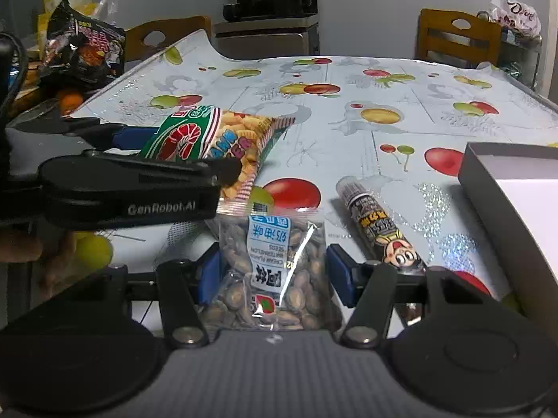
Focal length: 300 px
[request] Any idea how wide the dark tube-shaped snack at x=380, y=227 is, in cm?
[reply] Looks like 2.6 centimeters.
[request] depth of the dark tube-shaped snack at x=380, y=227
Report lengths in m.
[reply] Estimated at 0.184 meters.
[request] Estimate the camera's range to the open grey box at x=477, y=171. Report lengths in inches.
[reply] The depth is 7.6 inches.
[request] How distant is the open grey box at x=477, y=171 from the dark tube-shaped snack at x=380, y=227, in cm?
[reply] 10.0 centimeters or so.
